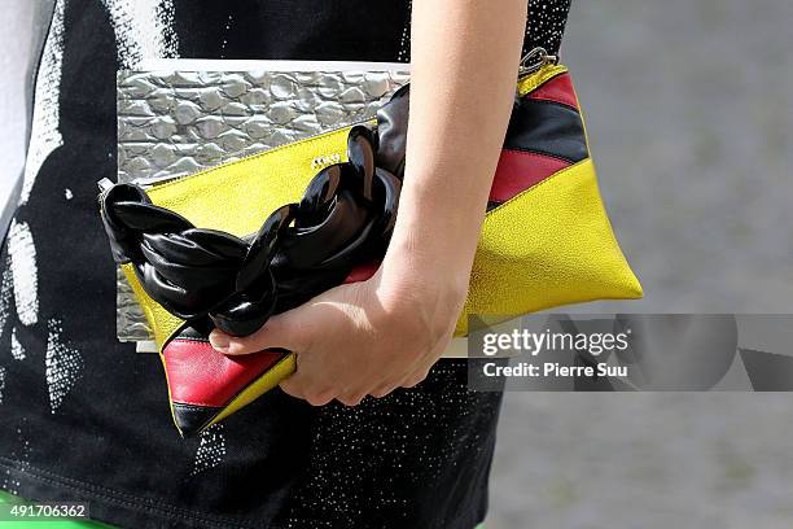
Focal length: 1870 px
### Quick one: depth of the silver crocodile-textured clutch? I need it in cm. No need to be exact.
114cm.

### For this image, determine the depth of pixel [464, 58]. I need it in cm. No need to be exact.
107cm.

### Can you tell how far the clutch bag at [345, 236] is from the camera? I need it in cm. No need to be exact.
108cm.

### distance camera pixel [360, 162]
I need it in cm. No need to be exact.
109cm.

### Along the viewing direction, how far away is pixel [26, 180]? I need it in cm. No need to be exact.
121cm.

### please estimate depth for pixel [52, 447]
I need it in cm. No need to be exact.
119cm.

